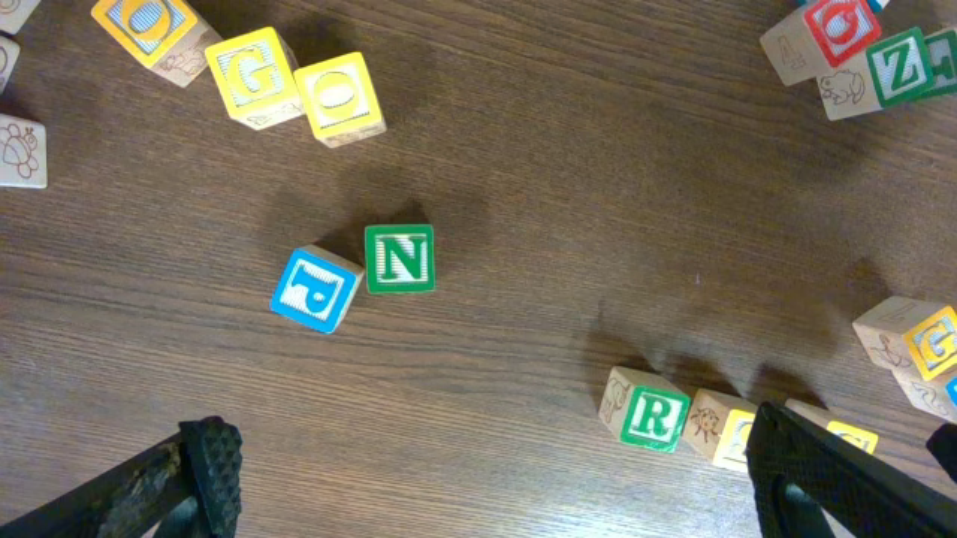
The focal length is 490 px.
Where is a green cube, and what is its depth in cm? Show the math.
Position in the image: (399, 245)
Opposite edges: (367, 260), (434, 257)
Apparent size = √((434 - 367)² + (260 - 257)²) = 67 px
Real size ≈ 3.0 cm
Distance = focal length · real size / apparent size = 490 · 3.0 / 67 = 21.9 cm
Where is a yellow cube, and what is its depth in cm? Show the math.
Position in the image: (334, 82)
Opposite edges: (307, 111), (373, 90)
Apparent size = √((373 - 307)² + (111 - 90)²) = 69 px
Real size ≈ 2.9 cm
Distance = focal length · real size / apparent size = 490 · 2.9 / 69 = 20.6 cm
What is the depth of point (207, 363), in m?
0.243
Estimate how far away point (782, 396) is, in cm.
27.6
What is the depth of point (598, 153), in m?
0.251
